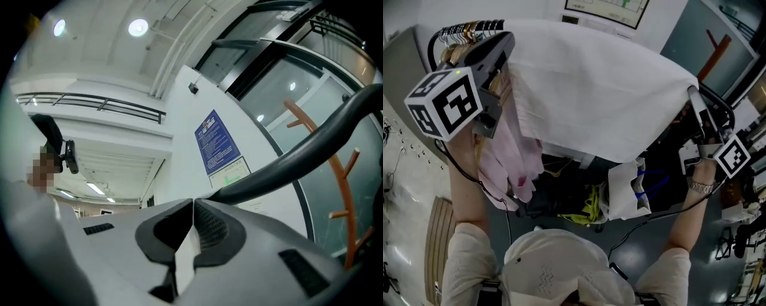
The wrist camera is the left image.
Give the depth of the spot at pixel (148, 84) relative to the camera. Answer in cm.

about 247.2 cm

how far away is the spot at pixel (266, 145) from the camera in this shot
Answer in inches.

about 14.7 in

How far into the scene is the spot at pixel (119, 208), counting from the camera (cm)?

about 394.2 cm

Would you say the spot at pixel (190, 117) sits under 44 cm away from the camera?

no

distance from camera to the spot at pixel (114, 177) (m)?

about 2.119 m

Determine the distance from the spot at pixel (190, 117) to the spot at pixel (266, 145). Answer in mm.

about 853 mm

